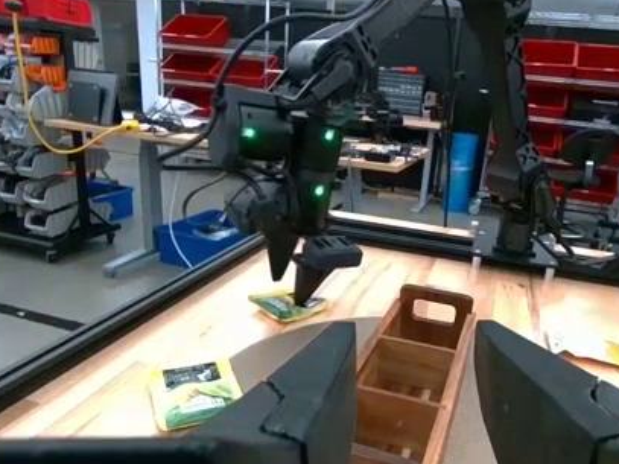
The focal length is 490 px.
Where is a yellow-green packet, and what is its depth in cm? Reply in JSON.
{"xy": [192, 390], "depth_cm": 38.9}
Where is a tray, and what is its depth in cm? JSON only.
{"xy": [411, 362], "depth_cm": 40.9}
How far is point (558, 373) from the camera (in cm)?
7.7
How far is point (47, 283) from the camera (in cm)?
245.7
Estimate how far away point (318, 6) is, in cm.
473.4
